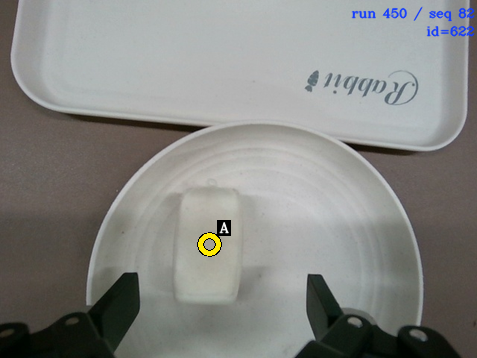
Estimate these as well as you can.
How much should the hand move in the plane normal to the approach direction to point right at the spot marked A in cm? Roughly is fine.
Left by 1 cm; up by 3 cm.
